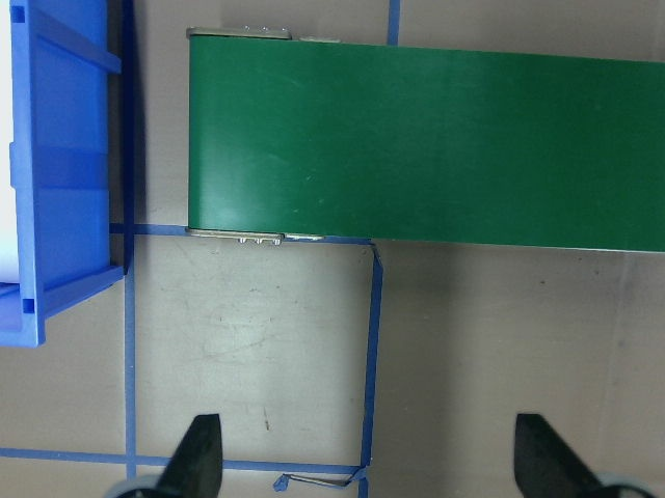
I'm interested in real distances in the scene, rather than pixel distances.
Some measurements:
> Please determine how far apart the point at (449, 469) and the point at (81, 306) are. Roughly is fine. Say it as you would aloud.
Four hundred one millimetres
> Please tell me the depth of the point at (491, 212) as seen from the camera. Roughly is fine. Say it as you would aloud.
Three hundred eighty-four millimetres
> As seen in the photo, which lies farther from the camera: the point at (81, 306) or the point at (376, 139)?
The point at (81, 306)
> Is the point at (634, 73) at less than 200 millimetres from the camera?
No
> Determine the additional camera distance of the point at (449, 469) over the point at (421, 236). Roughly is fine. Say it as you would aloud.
One hundred six millimetres
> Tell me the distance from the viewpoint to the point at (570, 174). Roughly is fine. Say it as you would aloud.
Three hundred eighty-two millimetres
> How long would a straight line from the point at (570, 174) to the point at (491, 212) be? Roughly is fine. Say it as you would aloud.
Sixty-nine millimetres
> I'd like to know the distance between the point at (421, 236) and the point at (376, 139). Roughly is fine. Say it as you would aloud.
Eighty-four millimetres
